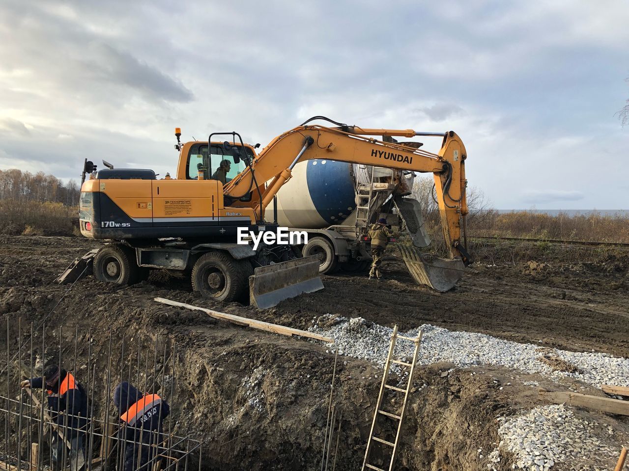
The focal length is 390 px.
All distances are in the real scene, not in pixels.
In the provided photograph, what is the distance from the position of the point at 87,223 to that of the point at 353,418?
17.8 ft

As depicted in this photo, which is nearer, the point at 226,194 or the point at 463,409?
the point at 463,409

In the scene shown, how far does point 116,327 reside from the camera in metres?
5.65

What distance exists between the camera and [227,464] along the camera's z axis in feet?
13.3

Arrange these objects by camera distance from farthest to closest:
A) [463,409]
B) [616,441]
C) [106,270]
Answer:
1. [106,270]
2. [463,409]
3. [616,441]

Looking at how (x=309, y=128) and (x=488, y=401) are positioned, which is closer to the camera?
(x=488, y=401)

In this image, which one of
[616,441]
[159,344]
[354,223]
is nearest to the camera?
[616,441]

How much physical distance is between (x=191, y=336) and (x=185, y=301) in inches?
53.6

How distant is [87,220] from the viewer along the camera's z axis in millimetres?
6617

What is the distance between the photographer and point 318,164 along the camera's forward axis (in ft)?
33.8

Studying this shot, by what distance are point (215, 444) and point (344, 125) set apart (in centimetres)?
564

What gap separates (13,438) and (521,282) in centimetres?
1069

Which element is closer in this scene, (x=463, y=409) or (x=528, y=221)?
(x=463, y=409)

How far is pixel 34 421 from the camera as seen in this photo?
493cm

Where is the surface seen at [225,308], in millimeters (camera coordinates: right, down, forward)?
(-1350, 1112, 5973)

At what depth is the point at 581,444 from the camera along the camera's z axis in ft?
9.89

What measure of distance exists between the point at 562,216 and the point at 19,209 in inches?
1056

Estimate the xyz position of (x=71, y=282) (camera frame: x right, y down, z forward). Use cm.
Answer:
(-477, 92, 777)

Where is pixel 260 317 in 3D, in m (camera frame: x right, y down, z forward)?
(-0.77, 1.18, 5.68)

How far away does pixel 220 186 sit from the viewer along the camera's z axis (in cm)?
673

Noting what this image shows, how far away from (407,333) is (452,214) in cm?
347

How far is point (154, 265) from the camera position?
7012 millimetres

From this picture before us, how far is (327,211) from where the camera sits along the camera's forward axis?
33.8 feet
